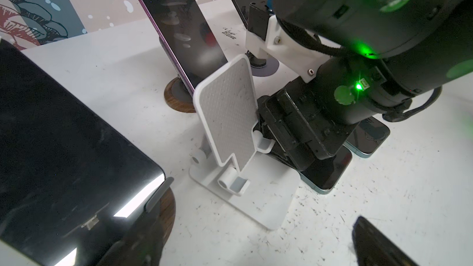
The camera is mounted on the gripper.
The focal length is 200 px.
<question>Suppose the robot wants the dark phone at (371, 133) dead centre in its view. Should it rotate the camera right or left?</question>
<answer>right</answer>
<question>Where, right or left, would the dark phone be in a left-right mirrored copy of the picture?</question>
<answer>left</answer>
